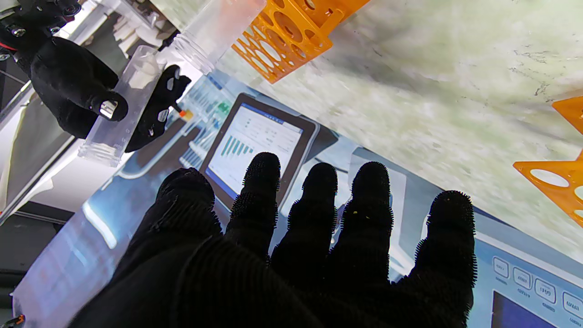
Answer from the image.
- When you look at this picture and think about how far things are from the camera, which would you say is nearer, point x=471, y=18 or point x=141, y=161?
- Point x=471, y=18
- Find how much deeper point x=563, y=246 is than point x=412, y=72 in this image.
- Roughly 7.2 cm
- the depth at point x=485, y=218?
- Roughly 50.1 cm
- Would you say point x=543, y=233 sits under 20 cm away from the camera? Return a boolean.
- False
